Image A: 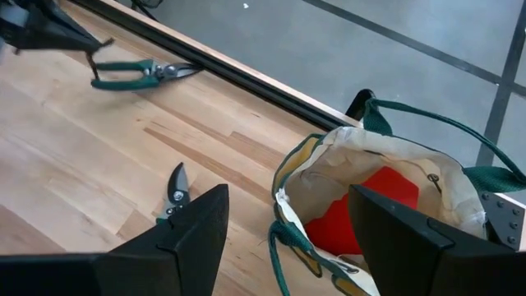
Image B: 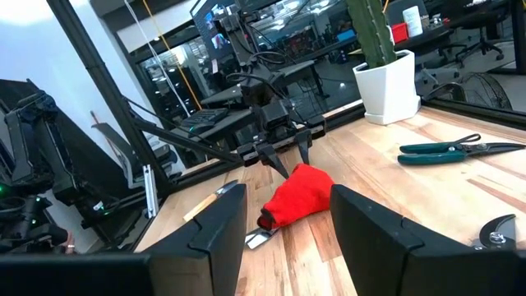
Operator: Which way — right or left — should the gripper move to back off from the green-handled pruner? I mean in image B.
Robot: Left
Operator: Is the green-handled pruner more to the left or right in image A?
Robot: Left
